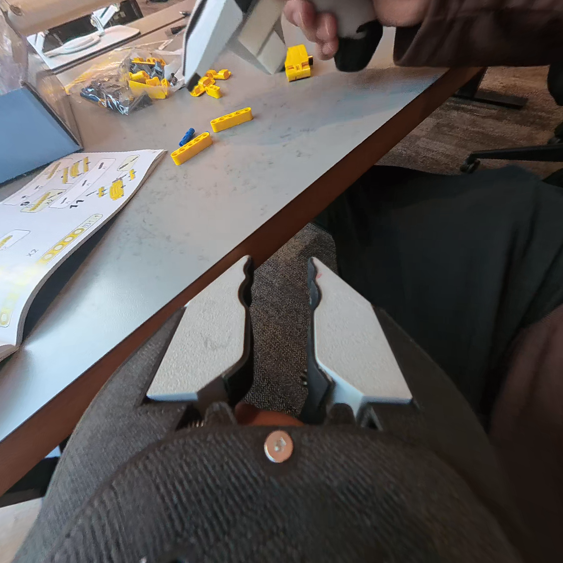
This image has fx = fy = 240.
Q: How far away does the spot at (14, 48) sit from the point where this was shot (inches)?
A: The depth is 9.3 in.
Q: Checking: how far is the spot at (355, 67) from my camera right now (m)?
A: Depth: 0.214 m.
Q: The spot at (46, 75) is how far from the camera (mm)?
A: Around 271 mm.
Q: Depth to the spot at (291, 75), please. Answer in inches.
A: I'd estimate 9.7 in.
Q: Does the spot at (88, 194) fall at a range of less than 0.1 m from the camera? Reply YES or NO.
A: NO
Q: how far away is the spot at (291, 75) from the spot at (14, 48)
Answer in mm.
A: 276 mm
